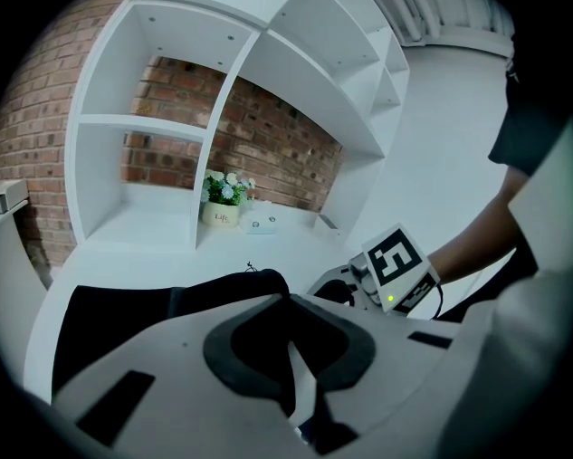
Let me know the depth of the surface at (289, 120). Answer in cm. 52.9
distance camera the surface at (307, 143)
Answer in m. 0.640
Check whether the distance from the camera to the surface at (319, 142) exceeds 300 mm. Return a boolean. True
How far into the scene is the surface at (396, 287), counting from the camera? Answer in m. 0.107
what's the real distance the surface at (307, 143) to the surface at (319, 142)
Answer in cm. 9.3
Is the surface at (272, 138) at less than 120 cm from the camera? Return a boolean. True
